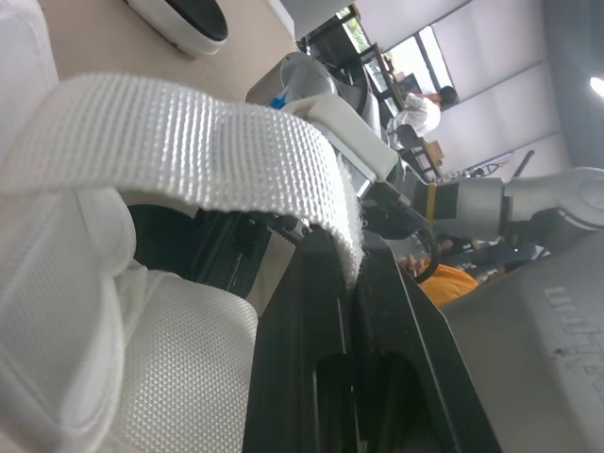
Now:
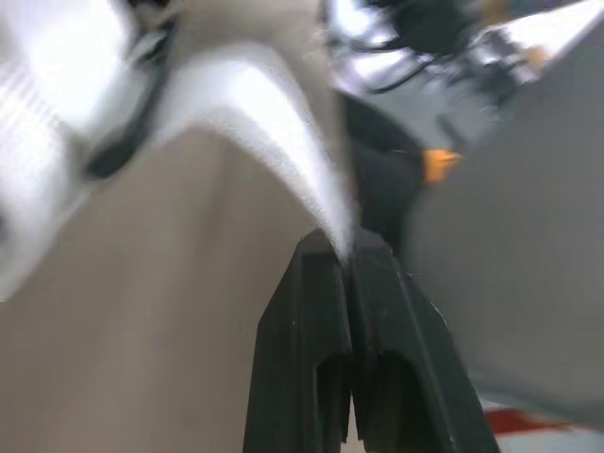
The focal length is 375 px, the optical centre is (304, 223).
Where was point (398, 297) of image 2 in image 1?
on the gripper
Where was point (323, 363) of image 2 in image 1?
on the gripper
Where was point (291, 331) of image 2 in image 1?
on the gripper
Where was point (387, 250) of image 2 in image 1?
on the gripper
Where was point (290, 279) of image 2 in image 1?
on the gripper
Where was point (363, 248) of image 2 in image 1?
on the gripper
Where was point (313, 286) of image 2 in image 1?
on the gripper
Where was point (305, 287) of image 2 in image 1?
on the gripper
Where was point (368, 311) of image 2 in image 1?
on the gripper
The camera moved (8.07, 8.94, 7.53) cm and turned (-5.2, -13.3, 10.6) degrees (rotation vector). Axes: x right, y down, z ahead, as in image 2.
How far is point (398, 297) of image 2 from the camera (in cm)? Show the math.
Same point in image 1: it moves with the camera, so can't triangulate
Depth ~ 6.5 cm
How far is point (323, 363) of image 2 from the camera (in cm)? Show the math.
Same point in image 1: it moves with the camera, so can't triangulate
Depth ~ 5.6 cm
